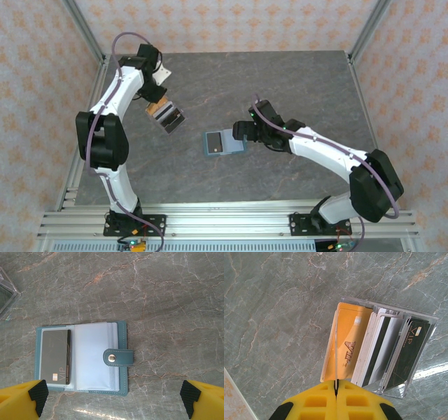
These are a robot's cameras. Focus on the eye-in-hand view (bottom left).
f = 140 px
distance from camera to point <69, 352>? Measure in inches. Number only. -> 8.4
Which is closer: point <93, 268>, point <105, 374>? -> point <105, 374>
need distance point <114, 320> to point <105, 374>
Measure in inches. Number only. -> 3.1
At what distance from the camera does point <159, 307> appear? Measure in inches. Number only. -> 7.4
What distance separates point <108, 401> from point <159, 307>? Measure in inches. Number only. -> 6.0
